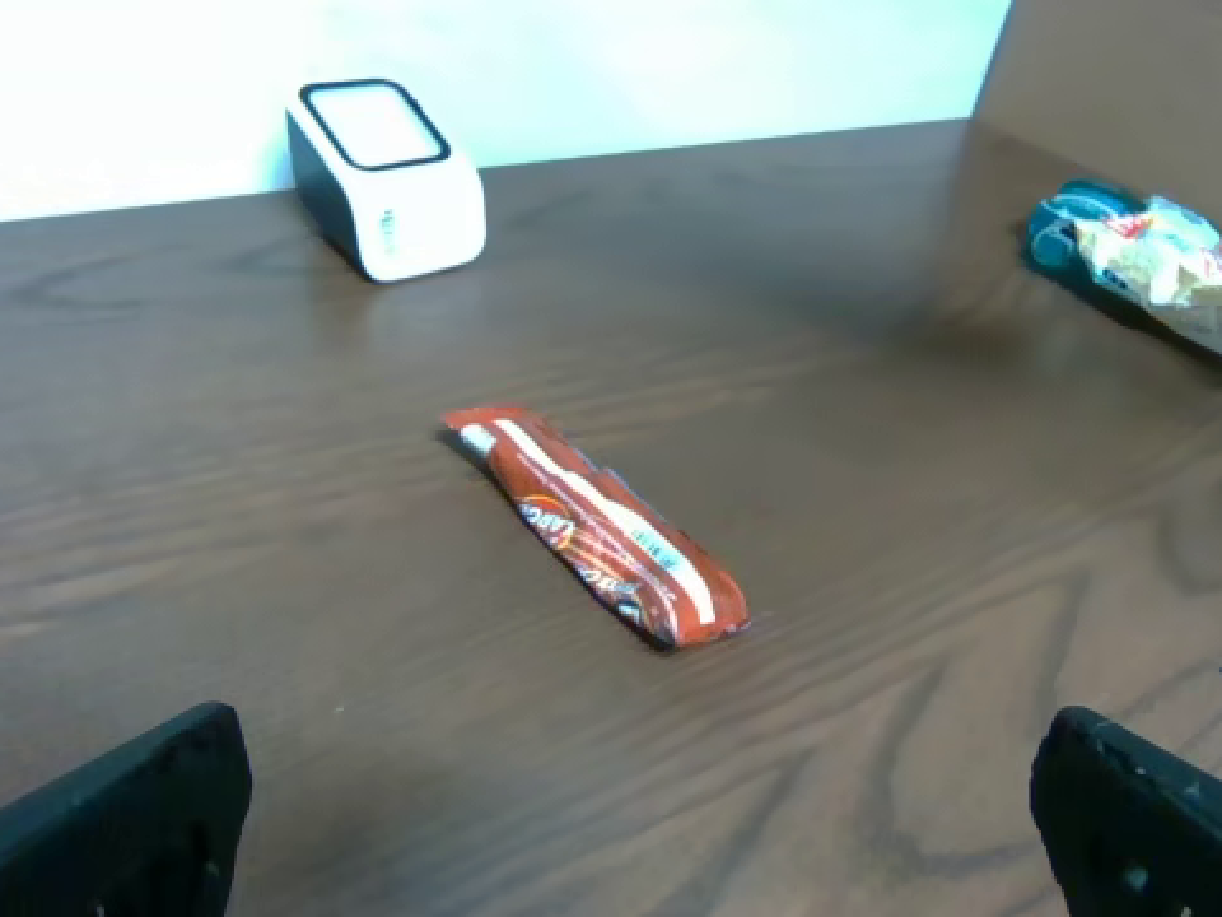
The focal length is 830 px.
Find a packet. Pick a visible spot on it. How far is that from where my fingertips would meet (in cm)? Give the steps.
Where the fingertips would meet: pixel (626, 752), depth: about 9.5 cm
Packet: pixel (655, 576), depth: about 32.6 cm
Forward = object depth - fingertip depth = 32.6 - 9.5 = 23.1 cm
Right of the fingertips: about 0.9 cm
Down from the fingertips: about 1.2 cm
Straight-line distance = sqrt(forward^2 + right^2 + down^2) = sqrt(23.1^2 + 0.9^2 + 1.2^2) = 23.1 cm
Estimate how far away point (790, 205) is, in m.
0.712
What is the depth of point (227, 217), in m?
0.552
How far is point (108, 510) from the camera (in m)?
0.343
